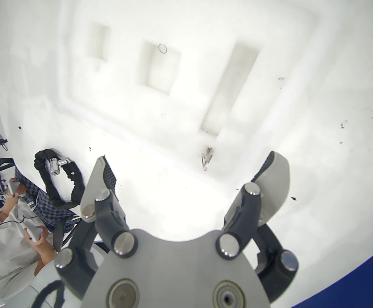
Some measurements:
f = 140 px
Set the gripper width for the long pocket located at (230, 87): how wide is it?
2.3 centimetres
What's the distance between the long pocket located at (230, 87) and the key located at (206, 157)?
8.3 centimetres
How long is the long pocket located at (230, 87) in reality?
9.2 centimetres
